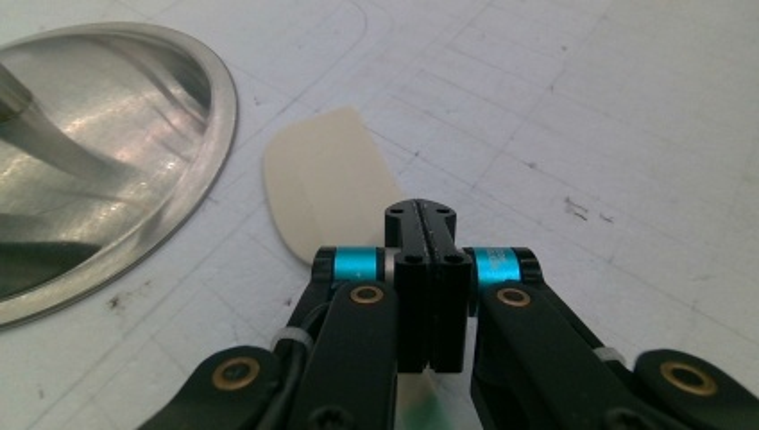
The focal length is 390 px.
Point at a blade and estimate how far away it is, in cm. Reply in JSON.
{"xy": [326, 183], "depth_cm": 13.6}
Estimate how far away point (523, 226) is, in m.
0.12
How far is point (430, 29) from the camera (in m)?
0.18
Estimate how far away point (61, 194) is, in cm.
13.0
